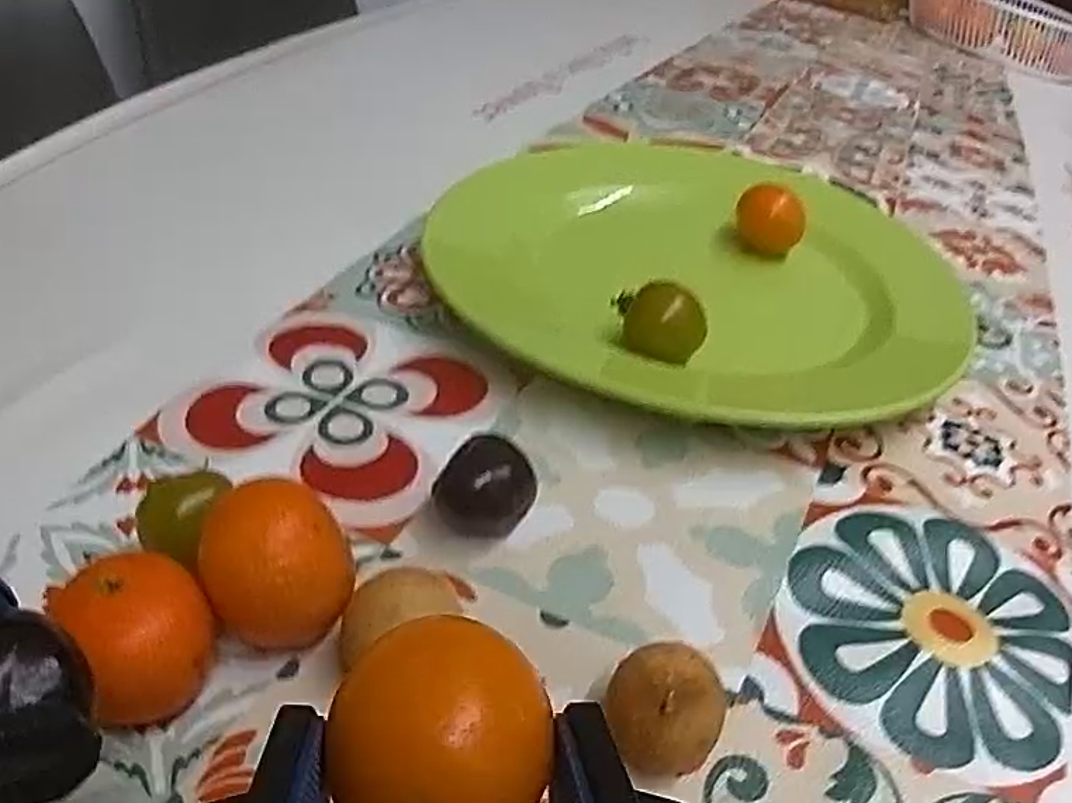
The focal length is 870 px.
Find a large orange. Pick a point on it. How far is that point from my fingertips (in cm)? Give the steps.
Where the fingertips would meet: pixel (446, 736), depth ≈ 12.9 cm
Large orange: pixel (438, 740), depth ≈ 10.7 cm
Forward = object depth - fingertip depth = 10.7 - 12.9 = -2.2 cm
Right of the fingertips ≈ -0.1 cm
Down from the fingertips ≈ -0.6 cm
Total distance = √(forward² + right² + down²) = √((-2.2)² + (-0.1)² + (-0.6)²) = 2.3 cm
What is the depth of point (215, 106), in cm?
52.2
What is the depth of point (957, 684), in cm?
19.1
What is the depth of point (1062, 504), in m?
0.238
